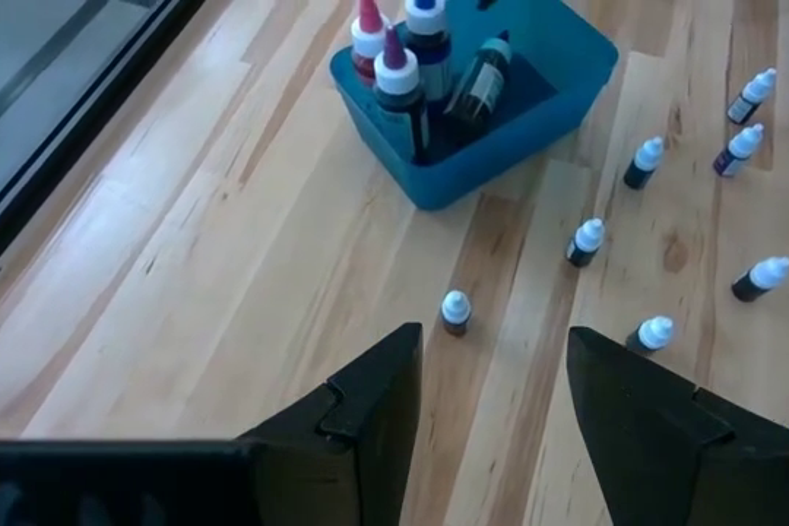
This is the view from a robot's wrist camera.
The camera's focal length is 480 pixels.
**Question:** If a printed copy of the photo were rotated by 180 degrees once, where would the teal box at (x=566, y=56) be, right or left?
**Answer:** Left.

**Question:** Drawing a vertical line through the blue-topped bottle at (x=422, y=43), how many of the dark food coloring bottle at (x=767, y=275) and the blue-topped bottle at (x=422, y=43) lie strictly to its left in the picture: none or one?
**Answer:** None.

